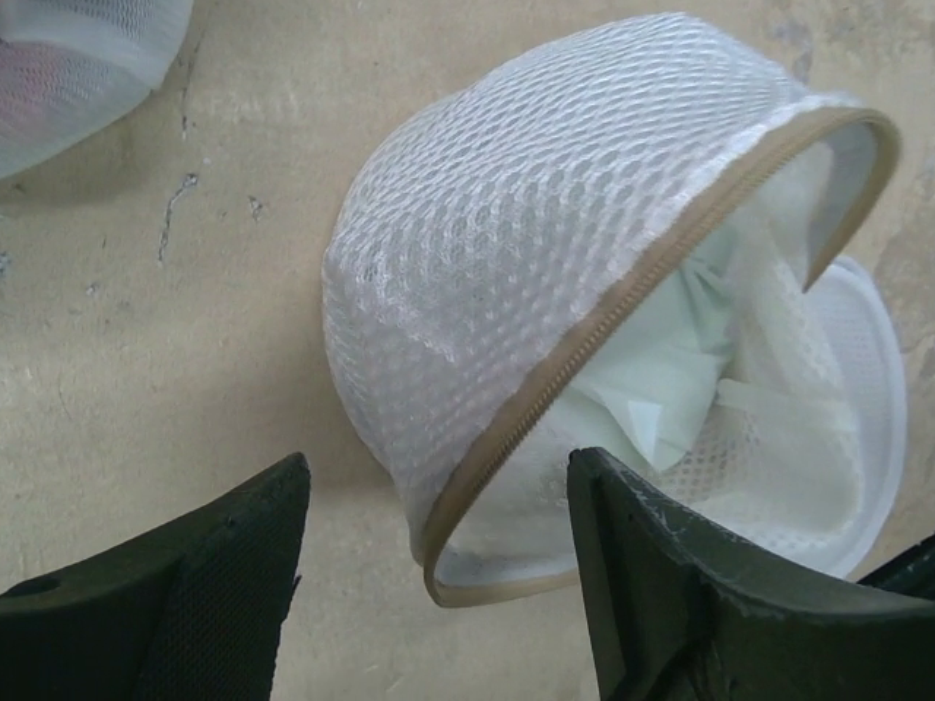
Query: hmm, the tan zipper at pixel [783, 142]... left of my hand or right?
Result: right
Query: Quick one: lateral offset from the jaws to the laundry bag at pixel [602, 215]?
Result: right: 1.1 in
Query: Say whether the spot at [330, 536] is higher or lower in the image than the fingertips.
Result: lower
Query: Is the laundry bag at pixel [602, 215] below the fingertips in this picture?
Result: no
